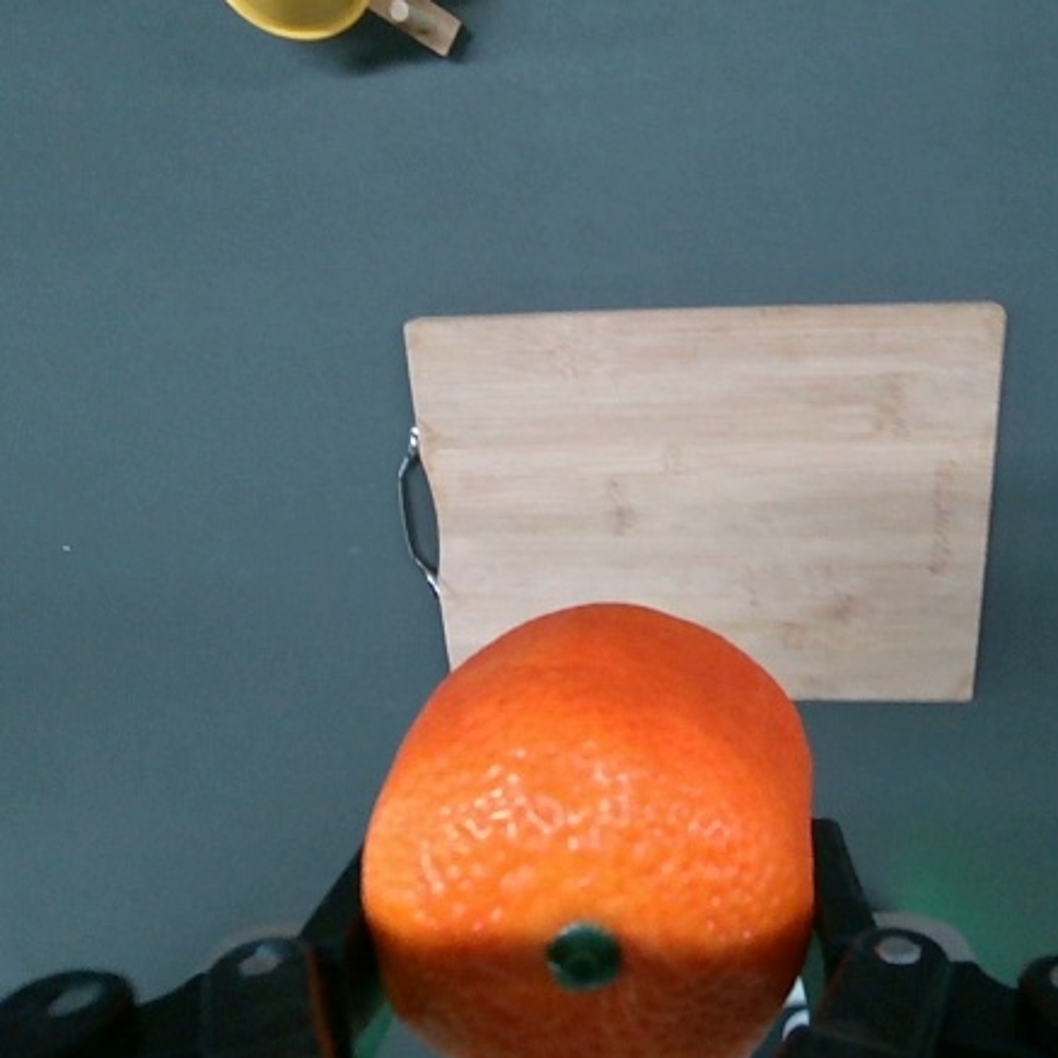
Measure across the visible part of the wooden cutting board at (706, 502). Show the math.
Physical span ~ 32.3 cm
Endpoints: (436, 502), (989, 502)
Span in the image = 989 - 436 = 553 px
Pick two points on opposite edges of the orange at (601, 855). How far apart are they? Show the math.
Physical span ~ 6.3 cm
Endpoints: (394, 762), (806, 947)
Span in the image = sqrt((806 - 394)**2 + (947 - 762)**2) = 452 px
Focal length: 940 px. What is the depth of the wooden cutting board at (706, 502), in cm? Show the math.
Depth = focal length * physical span / span in the image = 940 * 32.3 / 553 = 54.9 cm
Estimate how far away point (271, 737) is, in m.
0.65
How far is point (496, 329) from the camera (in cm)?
52.2
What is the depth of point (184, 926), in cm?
71.6
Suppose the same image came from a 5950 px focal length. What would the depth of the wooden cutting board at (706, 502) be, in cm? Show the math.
Depth = focal length * physical span / span in the image = 5950 * 32.3 / 553 = 347.5 cm
